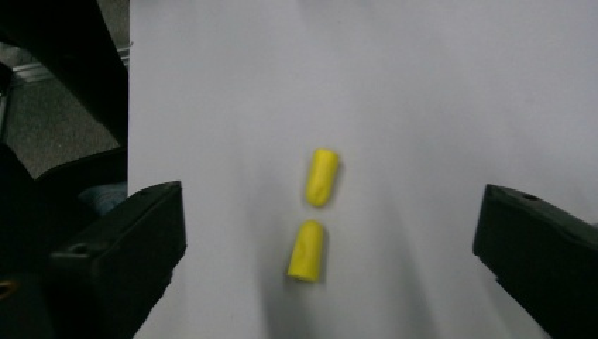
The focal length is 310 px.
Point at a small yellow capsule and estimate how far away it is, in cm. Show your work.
Position in the image: (325, 160)
Edge pixels: (316, 205), (327, 149)
Size in pixels = sqrt((327 - 316)**2 + (205 - 149)**2) = 57 px
True size ~ 2.5 cm
Depth = focal length * true size / size in pixels = 310 * 2.5 / 57 = 13.6 cm
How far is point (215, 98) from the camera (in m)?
0.169
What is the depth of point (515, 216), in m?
0.069
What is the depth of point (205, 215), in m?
0.145
